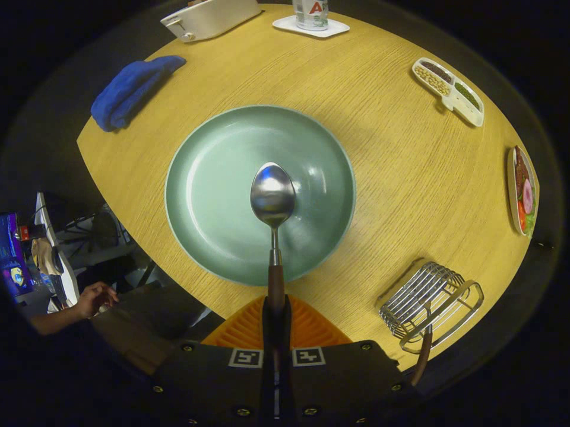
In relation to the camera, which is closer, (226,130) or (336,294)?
(226,130)

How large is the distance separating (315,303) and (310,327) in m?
0.148

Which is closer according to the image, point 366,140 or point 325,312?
point 366,140

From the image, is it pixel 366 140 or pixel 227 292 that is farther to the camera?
pixel 227 292

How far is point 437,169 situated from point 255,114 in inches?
9.22

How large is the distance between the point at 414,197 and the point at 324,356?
0.217 metres

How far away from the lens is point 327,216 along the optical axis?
0.648 ft

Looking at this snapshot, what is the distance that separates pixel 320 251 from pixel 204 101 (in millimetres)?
275

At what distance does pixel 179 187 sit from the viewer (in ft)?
0.657

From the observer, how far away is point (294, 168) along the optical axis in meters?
0.203

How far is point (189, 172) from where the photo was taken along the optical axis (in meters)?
0.204

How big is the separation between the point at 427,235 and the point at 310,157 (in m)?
0.182

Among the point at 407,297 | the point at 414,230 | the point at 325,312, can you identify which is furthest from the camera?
the point at 325,312

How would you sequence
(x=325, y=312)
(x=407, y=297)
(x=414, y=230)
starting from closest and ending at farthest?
(x=407, y=297) < (x=414, y=230) < (x=325, y=312)

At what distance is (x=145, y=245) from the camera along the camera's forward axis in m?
0.245

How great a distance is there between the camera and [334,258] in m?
0.218

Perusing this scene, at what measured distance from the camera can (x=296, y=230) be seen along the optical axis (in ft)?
0.681

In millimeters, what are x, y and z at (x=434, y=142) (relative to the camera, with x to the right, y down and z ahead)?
(197, -110, 183)

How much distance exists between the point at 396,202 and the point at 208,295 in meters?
0.283

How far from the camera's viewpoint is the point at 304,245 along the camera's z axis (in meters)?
0.202

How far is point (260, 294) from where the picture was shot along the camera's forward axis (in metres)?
0.228

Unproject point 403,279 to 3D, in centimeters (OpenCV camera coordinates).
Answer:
(14.5, 9.0, 19.2)

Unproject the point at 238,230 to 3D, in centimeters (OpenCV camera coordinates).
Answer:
(-5.2, 2.2, 21.4)
